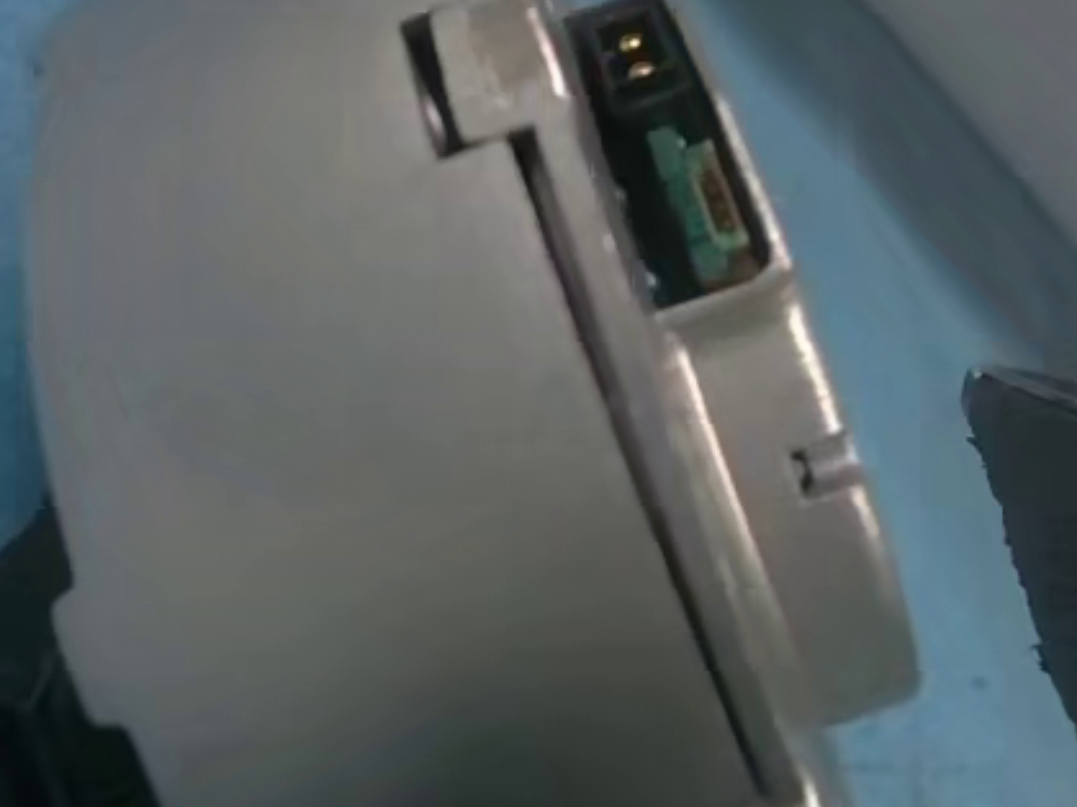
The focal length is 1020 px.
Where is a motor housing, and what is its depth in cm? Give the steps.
Pixel: (381, 505)
Edges: (70, 564), (806, 308)
Apparent size = sqrt((806 - 70)^2 + (564 - 308)^2) = 779 px
Real size: about 4.9 cm
Distance = focal length * real size / apparent size = 1020 * 4.9 / 779 = 6.4 cm
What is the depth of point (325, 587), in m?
0.059
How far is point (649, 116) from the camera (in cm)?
7.3
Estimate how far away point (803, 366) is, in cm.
6.6
